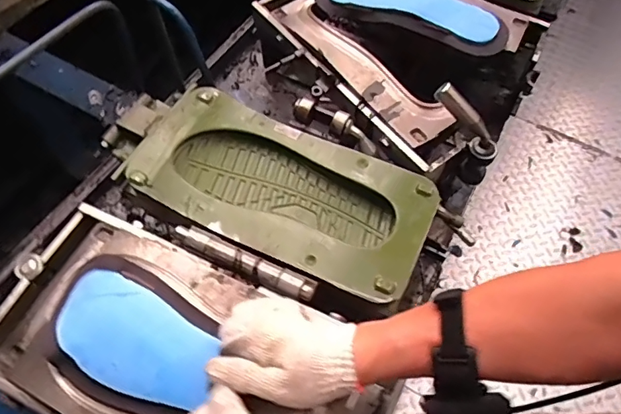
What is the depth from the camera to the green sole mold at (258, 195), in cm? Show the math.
Edges: (117, 121), (422, 249)
Actual span parallel to the image plane ≈ 39.2 cm
Apparent span = √((422 - 117)² + (249 - 121)²) = 331 px
Focal length ≈ 490 px
Depth = focal length × actual span / apparent span = 490 × 39.2 / 331 = 58.0 cm
